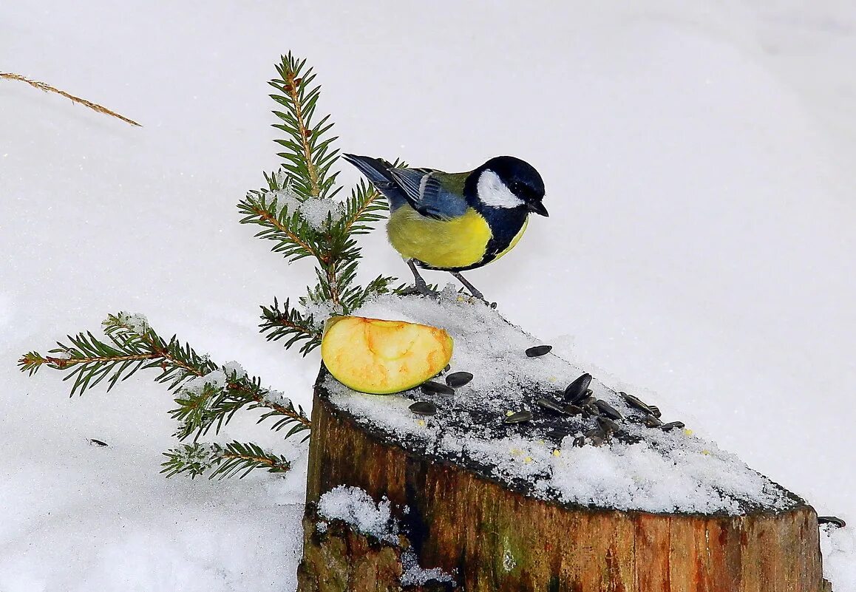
Please estimate how far the spruce branch seen at column 174, row 369 lies from the apple slice seen at column 383, row 352. Measure in metres. 0.140 m
How far from the camera would you say the spruce branch seen at column 174, row 369 is in metres? 0.687 m
What's the range from the camera to the apple slice in metres? 0.604 m
Report the depth value at the point at column 588, row 463. Measure in metres. 0.552 m
So how far away from us is the point at column 417, row 222 in this picture in metres? 0.719 m
How much is the distance from the point at column 619, row 500 to the point at column 433, row 216 in metres? 0.232 m
Pick the nearer of the point at column 433, row 216 and the point at column 619, row 500. The point at column 619, row 500
